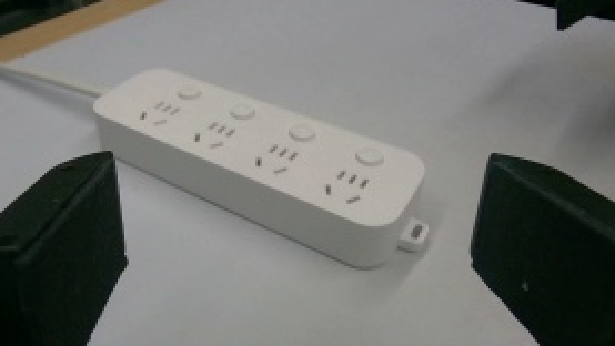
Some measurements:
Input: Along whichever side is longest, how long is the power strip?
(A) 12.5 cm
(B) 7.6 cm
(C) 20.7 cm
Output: C
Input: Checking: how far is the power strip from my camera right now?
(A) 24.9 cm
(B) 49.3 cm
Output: A
